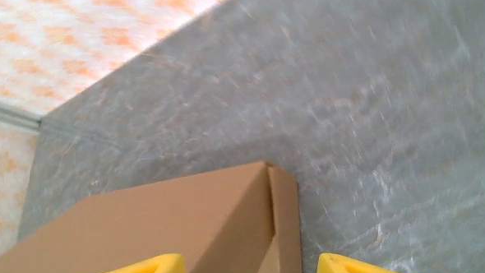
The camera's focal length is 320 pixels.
Find the paper box and give the pixel. (Use "n/a" if it's out of view.) 148,224
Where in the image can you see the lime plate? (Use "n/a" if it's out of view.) n/a
